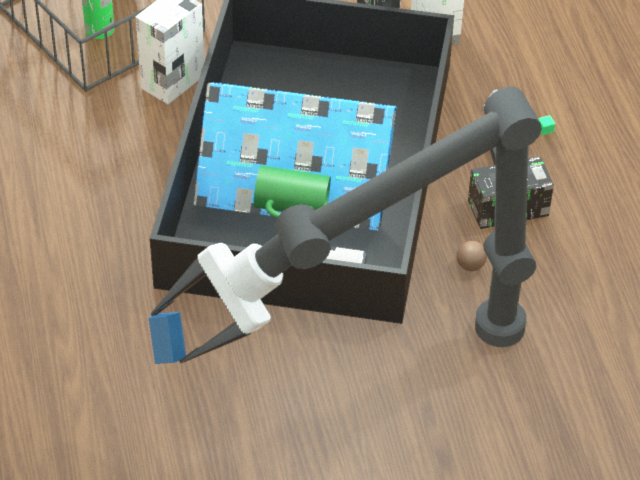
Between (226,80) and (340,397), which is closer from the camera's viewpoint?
(340,397)

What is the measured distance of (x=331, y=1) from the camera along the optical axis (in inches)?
129.29

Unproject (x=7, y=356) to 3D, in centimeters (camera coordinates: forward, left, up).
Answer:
(290.7, 48.1, -17.9)

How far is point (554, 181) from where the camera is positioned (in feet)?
10.40

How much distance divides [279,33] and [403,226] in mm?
480

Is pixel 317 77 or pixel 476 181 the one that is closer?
pixel 476 181

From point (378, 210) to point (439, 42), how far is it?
2.633ft

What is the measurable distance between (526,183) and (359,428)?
0.45m

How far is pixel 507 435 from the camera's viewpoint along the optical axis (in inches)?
111.10

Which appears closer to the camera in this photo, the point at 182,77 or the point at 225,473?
the point at 225,473

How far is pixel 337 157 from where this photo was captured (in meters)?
3.04

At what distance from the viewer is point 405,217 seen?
3107 millimetres

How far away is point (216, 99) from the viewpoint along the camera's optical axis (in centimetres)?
304.8

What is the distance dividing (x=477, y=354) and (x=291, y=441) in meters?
0.33

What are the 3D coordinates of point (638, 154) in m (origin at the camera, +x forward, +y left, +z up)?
(3.216, -0.543, 0.146)

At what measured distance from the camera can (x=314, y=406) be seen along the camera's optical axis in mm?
2852

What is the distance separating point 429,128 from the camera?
3.08 m
